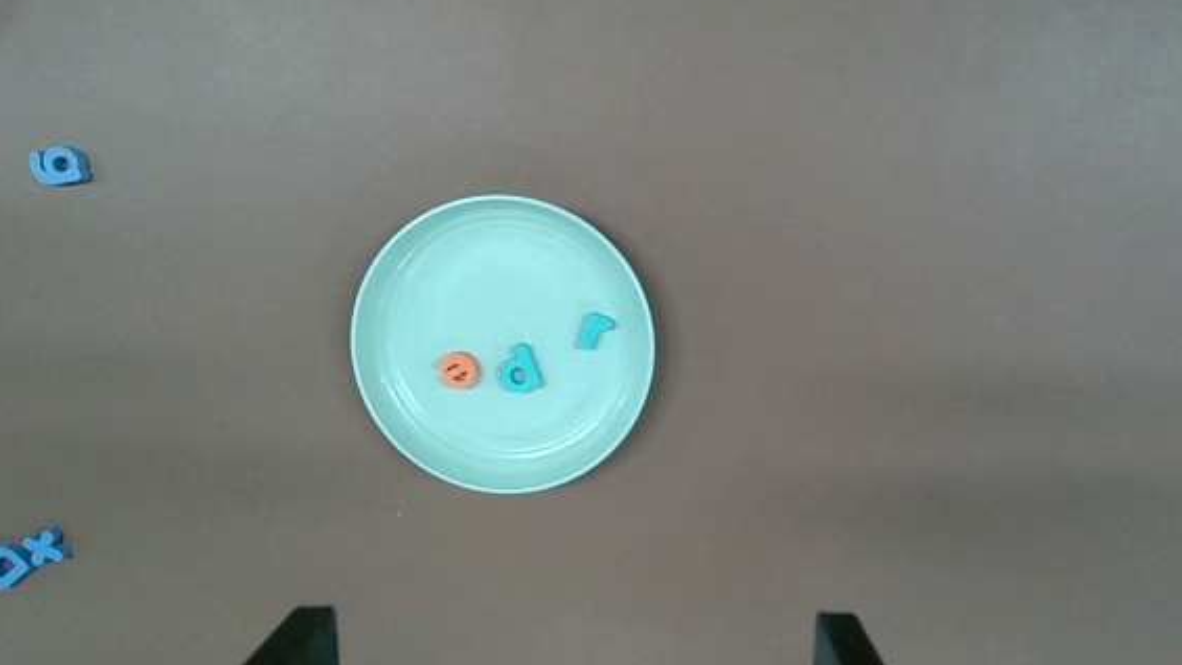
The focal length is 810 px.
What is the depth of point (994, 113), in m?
0.51
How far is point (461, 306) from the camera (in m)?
0.54
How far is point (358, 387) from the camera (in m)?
0.56
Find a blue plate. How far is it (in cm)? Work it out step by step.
Location: (509, 281)
Edges: (352, 344), (653, 344)
Apparent span = 653 − 352 = 301 px
Actual span ≈ 19.8 cm
Depth = focal length × actual span / apparent span = 810 × 19.8 / 301 = 53.3 cm
